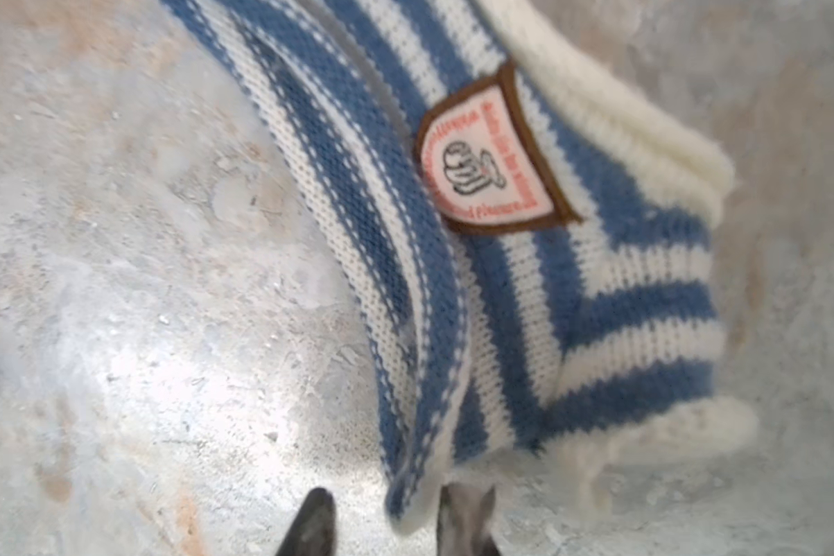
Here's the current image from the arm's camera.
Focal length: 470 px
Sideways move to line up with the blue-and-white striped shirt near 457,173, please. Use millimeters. 20 to the right
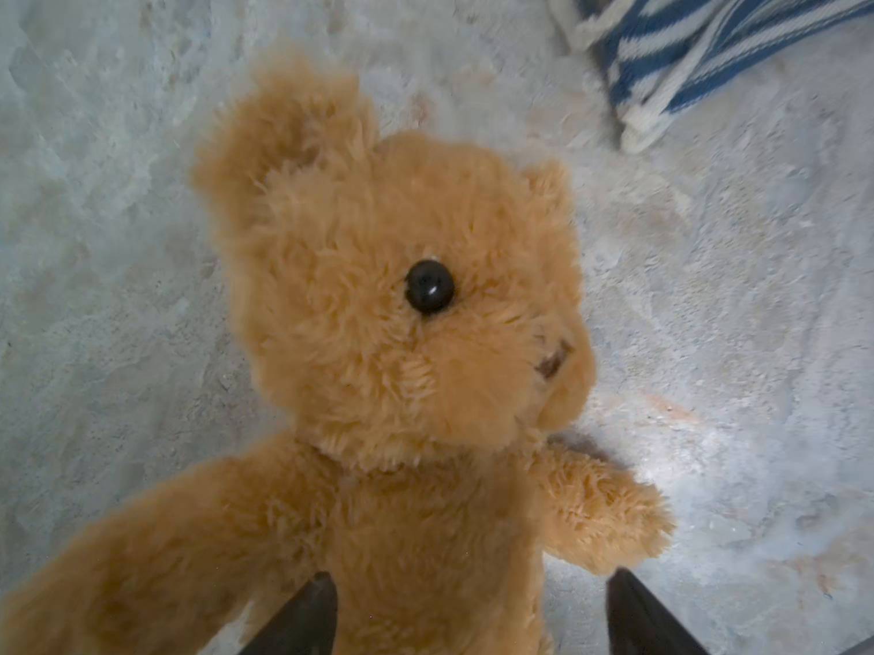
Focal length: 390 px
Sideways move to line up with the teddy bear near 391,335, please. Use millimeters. 19 to the left
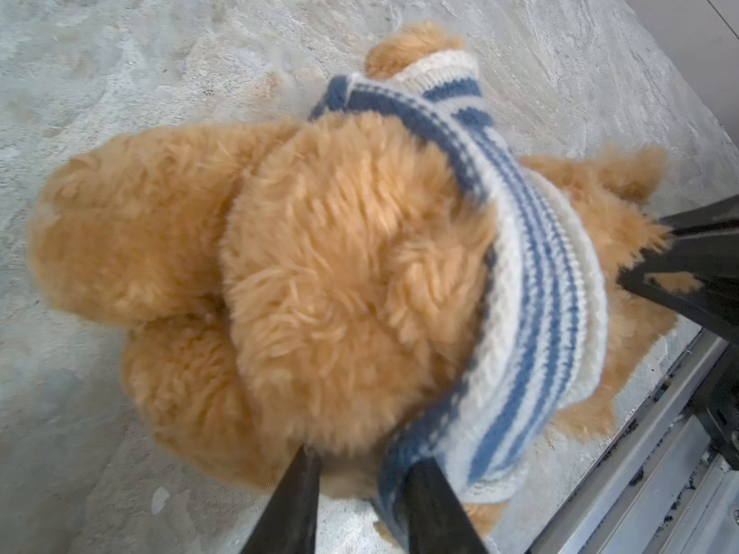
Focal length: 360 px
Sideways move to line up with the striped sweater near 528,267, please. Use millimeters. 43 to the right
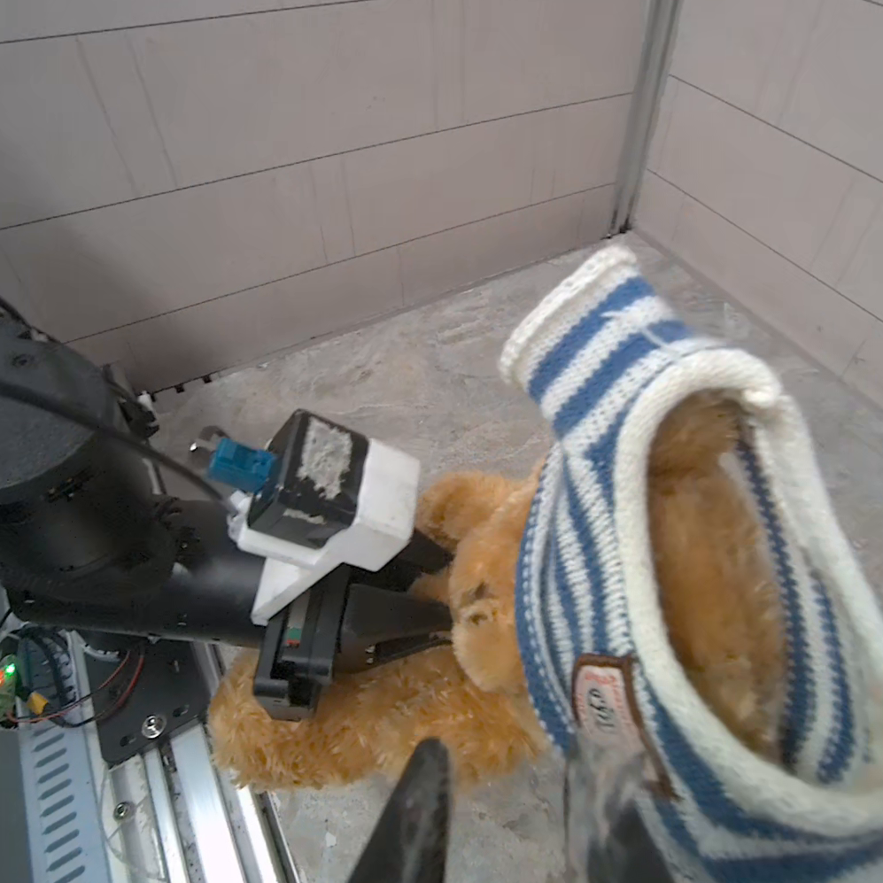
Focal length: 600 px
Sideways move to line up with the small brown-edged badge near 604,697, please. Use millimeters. 29 to the right
